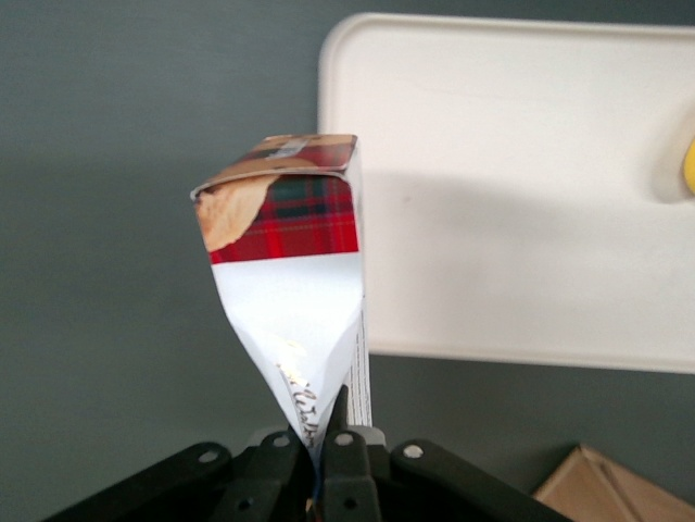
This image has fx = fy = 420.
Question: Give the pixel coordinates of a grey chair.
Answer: Can't see any grey chair

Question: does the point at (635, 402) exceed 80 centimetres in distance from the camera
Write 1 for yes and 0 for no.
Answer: 0

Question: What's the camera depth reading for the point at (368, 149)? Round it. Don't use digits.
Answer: Thirty-three centimetres

